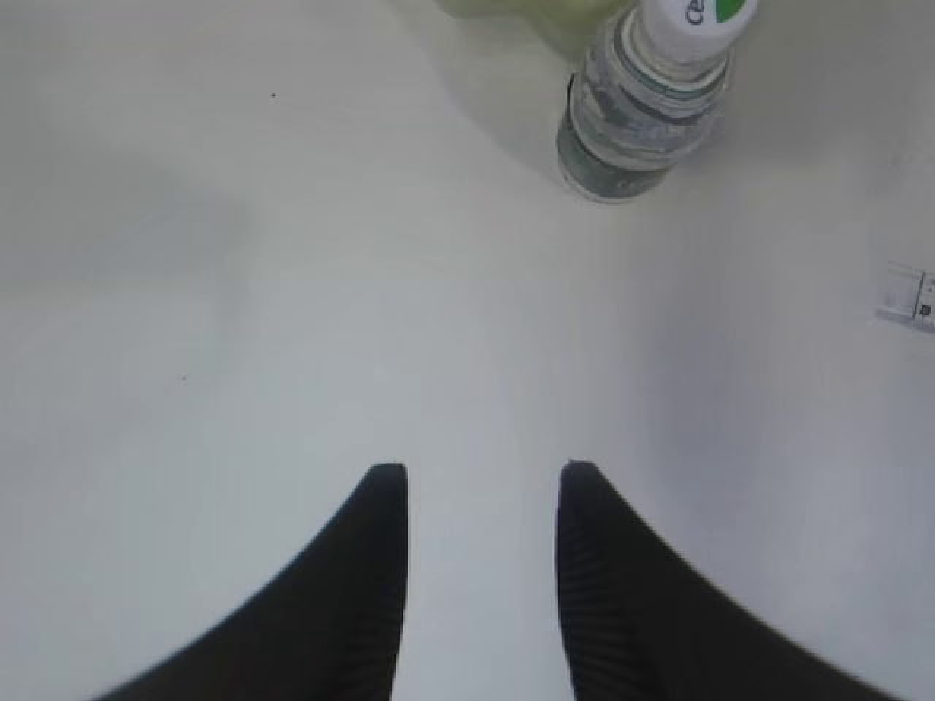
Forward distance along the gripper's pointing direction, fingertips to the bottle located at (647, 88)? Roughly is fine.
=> 165 millimetres
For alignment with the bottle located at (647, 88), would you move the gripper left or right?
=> right
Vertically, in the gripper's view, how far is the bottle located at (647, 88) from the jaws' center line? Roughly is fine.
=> 63 millimetres up
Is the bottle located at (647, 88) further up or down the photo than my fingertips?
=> up
